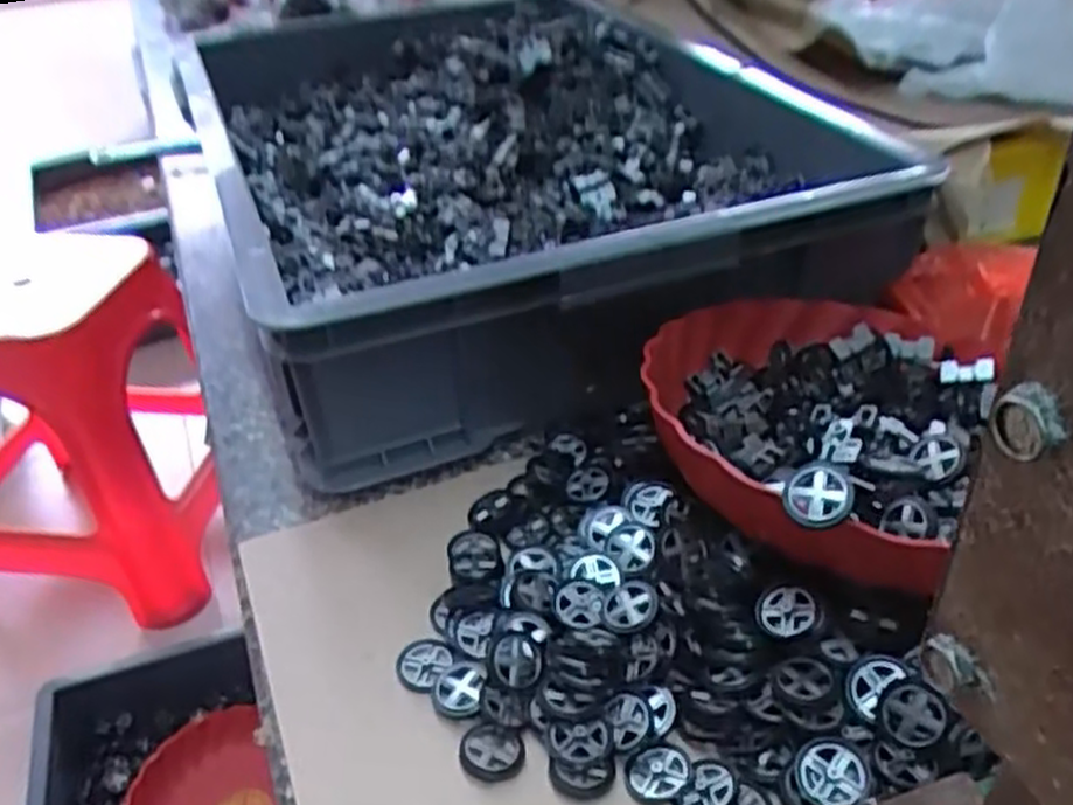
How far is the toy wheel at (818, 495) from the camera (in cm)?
37.4
